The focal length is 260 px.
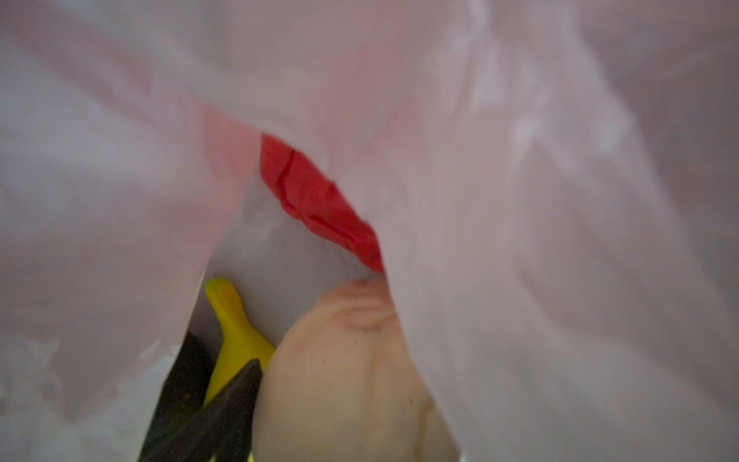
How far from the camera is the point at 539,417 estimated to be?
0.10m

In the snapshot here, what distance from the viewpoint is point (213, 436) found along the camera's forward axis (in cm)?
6.2

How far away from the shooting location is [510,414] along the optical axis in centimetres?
6.8

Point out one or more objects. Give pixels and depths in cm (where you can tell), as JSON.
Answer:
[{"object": "red apple", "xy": [316, 200]}, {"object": "yellow banana", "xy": [230, 320], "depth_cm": 13.5}]

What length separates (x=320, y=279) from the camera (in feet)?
0.44

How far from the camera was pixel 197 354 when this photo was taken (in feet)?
0.47

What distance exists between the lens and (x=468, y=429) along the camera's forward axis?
0.08 metres

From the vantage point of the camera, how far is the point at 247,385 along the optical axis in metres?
0.08

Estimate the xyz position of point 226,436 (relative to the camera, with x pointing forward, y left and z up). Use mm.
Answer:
(66, 35, -50)

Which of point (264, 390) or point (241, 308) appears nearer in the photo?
point (264, 390)

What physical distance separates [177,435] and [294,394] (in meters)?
0.03

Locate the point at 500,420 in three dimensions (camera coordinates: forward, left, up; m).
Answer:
(0.071, -0.037, -0.050)

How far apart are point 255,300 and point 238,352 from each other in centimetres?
2.4

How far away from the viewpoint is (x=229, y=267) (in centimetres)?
14.4

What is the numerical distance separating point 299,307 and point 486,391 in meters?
0.09
